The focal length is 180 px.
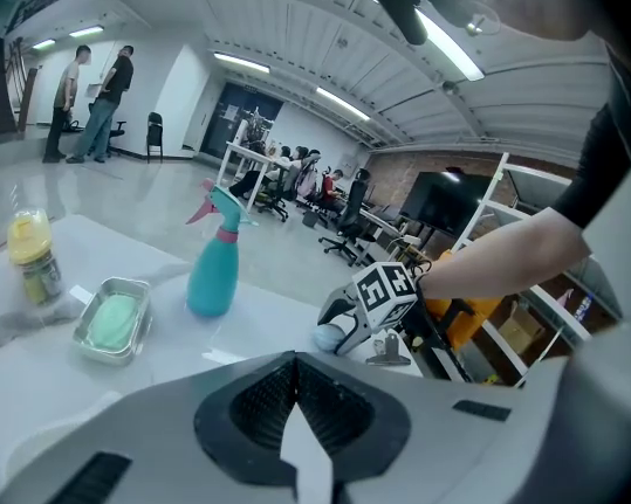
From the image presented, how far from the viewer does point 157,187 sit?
154.2cm

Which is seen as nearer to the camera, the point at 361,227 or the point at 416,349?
the point at 416,349

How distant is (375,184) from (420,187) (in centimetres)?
215.5

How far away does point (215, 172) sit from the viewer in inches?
150.19

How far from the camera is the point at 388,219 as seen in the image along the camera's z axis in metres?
2.786

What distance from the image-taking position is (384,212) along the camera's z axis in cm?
291.7

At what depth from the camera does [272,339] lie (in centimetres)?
28.2

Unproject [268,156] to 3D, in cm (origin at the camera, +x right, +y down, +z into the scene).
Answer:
(-55.8, -121.8, 203.8)

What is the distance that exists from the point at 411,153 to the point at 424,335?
3953mm

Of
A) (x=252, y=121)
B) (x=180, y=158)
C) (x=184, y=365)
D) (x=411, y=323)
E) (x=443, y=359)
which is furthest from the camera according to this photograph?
(x=180, y=158)

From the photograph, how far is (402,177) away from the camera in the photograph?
3.428 meters

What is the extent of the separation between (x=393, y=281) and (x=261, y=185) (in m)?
2.837

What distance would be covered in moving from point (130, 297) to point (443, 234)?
2889 mm

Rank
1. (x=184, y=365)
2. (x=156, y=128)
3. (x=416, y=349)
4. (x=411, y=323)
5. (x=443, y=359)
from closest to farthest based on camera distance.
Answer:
(x=184, y=365) → (x=411, y=323) → (x=443, y=359) → (x=416, y=349) → (x=156, y=128)

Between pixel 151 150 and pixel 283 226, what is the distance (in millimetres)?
3098

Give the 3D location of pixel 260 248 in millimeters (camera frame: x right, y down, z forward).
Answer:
(-495, -35, 1547)

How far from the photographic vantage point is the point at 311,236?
109.07 inches

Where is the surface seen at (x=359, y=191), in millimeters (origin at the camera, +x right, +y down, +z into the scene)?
(571, -773, 2204)

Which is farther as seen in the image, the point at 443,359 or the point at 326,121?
the point at 326,121

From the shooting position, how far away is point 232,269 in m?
0.243

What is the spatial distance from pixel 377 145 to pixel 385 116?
1.178 m

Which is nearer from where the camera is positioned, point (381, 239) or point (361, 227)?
point (361, 227)

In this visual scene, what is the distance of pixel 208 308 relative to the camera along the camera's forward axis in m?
0.239
